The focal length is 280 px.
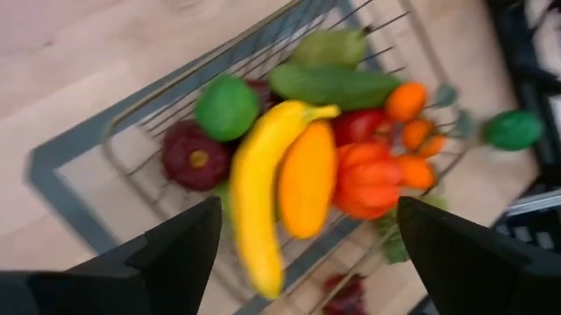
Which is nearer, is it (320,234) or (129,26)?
(129,26)

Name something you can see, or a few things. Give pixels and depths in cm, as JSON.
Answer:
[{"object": "orange fruit", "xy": [306, 178], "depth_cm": 24.3}, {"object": "cucumber", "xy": [337, 85], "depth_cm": 26.5}, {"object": "green ball", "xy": [226, 107], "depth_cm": 20.4}, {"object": "yellow banana", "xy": [259, 189], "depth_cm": 23.4}]

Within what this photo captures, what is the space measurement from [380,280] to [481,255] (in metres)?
0.412

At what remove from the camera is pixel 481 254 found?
0.065 m

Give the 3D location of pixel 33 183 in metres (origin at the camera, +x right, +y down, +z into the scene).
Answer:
(-0.233, 0.022, 0.263)

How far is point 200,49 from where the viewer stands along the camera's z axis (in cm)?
31.1

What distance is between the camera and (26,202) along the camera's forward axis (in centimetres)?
26.2

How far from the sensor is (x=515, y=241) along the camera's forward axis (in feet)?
0.221

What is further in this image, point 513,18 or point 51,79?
point 513,18

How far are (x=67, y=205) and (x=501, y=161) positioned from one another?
2.192 ft

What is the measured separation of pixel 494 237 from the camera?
0.070 m

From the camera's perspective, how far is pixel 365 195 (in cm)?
25.6

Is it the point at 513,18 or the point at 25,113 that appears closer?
the point at 25,113

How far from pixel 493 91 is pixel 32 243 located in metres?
0.686

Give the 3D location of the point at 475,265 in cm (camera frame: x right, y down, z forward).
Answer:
(4.6, 2.5, 6.7)

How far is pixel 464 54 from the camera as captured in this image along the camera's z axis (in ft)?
1.537

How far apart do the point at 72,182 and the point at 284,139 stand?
0.214m

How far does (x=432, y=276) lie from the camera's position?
0.084m
